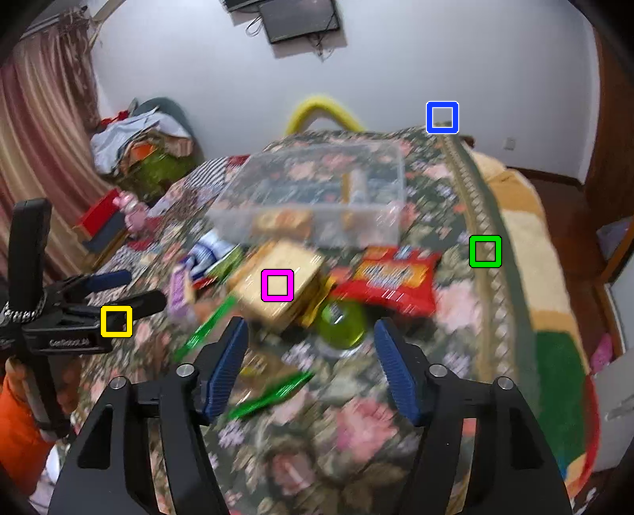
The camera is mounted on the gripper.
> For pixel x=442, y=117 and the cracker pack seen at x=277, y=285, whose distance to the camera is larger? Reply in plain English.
Pixel x=442, y=117 is further away.
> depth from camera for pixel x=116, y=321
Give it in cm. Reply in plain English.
The depth is 12.2 cm.
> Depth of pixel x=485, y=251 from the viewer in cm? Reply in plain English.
22.7 cm, roughly.
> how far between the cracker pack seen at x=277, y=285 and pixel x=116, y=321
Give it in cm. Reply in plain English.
Straight line: 13.4 cm.
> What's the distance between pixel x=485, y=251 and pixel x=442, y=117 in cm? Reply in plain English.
Around 134.9 cm, point to point.
